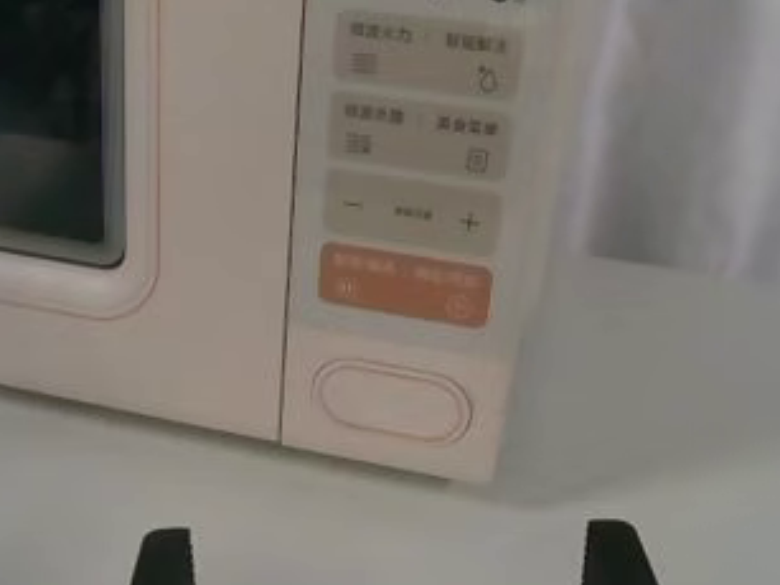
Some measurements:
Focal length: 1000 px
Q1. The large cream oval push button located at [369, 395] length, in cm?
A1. 5.6 cm

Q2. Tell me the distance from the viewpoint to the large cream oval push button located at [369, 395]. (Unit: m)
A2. 0.362 m

